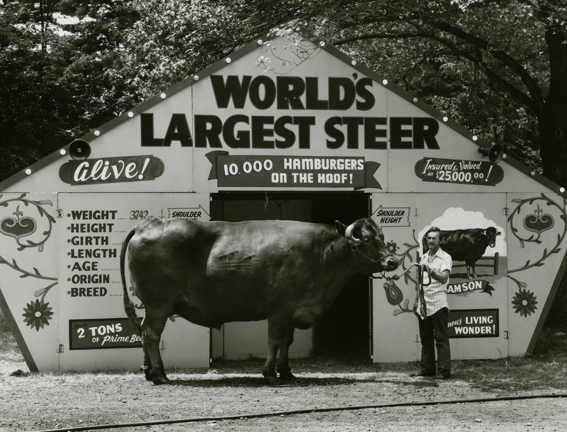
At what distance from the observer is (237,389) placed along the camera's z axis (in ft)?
34.7

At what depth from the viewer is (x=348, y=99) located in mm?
12441

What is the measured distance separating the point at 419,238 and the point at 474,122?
317 inches

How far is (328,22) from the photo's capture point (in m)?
13.9

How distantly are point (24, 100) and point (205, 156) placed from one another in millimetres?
21951

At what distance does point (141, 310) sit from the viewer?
38.8 feet

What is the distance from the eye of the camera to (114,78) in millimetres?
30588

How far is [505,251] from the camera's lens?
12774 mm

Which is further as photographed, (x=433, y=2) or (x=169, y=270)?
(x=433, y=2)

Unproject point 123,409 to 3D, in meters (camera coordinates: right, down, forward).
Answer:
(-1.72, 2.08, 9.28)

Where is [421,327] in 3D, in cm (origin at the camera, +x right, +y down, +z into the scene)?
(182, 147, 1136)

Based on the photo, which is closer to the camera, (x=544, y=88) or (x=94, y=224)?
(x=94, y=224)

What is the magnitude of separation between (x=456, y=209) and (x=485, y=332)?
1.84 metres

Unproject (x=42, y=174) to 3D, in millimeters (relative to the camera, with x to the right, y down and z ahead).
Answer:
(-3261, -566, 11791)

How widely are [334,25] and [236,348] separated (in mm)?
5422

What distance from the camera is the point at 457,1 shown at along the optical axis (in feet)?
40.1

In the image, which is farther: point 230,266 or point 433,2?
point 433,2

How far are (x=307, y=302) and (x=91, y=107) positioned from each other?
925 inches

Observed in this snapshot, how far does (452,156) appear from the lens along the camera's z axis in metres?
12.6

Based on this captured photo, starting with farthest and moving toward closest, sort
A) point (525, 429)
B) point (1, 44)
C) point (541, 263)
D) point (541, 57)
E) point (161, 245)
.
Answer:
point (1, 44) > point (541, 57) > point (541, 263) > point (161, 245) > point (525, 429)

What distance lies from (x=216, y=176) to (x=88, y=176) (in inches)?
68.5

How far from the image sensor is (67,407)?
9.44 m

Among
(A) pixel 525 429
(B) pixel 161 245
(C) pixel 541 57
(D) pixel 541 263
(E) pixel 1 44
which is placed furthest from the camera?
(E) pixel 1 44
